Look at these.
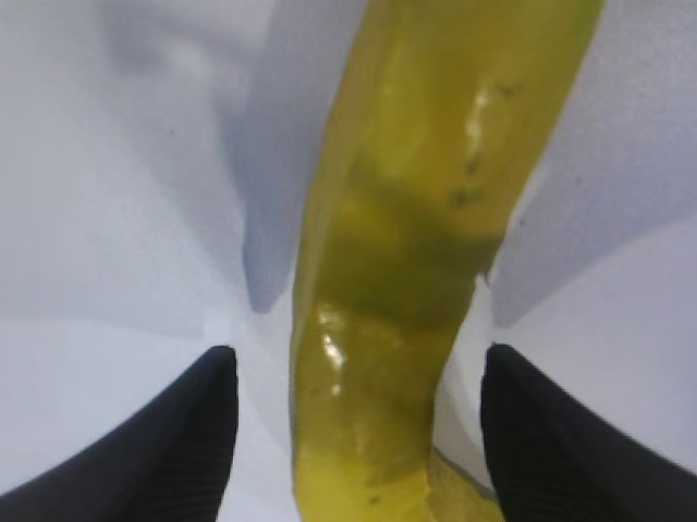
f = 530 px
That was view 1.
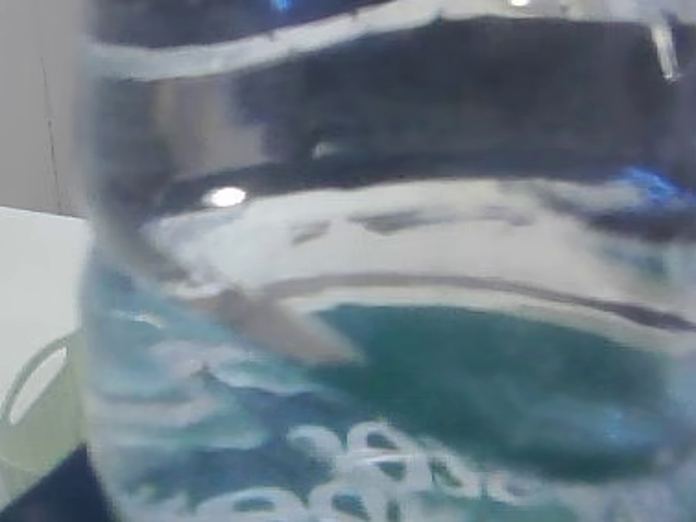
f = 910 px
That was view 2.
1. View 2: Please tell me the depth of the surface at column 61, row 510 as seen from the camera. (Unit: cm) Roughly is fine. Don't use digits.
eight centimetres
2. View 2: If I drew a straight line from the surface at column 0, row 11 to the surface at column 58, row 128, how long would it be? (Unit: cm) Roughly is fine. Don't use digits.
twenty-nine centimetres
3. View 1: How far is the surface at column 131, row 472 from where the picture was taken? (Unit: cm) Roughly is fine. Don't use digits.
seven centimetres
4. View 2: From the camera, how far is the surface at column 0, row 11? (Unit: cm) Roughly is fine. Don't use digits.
one hundred forty-seven centimetres
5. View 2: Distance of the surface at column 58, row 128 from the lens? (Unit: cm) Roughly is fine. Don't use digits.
one hundred seventy-two centimetres
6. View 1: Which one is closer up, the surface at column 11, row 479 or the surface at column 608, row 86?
the surface at column 608, row 86
